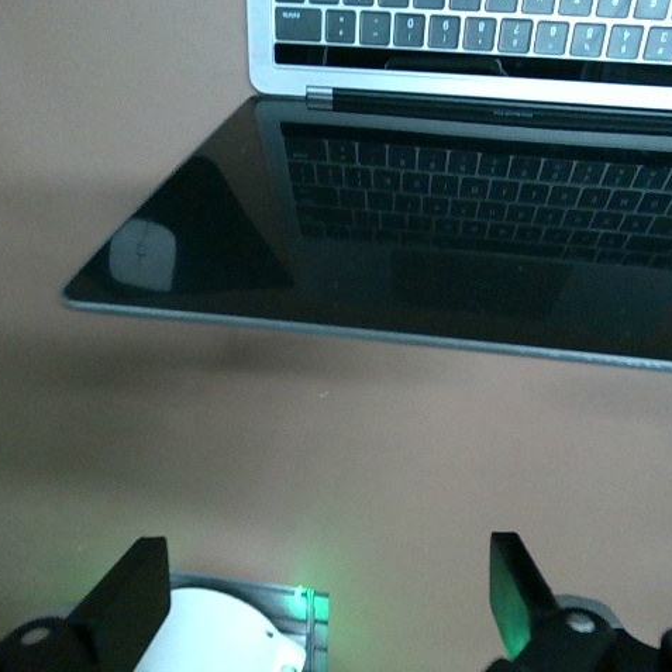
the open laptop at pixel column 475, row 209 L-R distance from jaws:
5 centimetres right
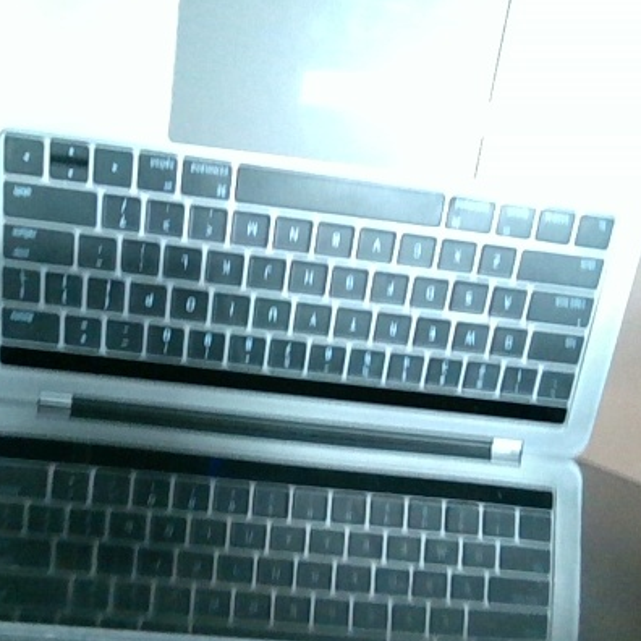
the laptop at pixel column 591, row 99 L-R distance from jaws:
15 centimetres right
